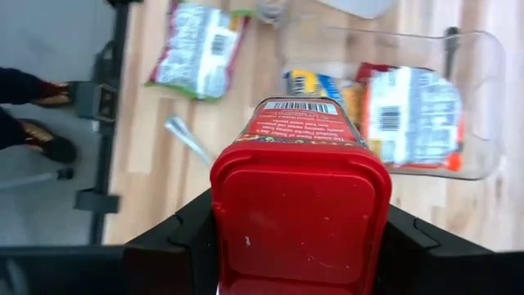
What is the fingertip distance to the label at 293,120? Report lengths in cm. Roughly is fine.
3
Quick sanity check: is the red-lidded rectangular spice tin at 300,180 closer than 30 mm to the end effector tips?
no
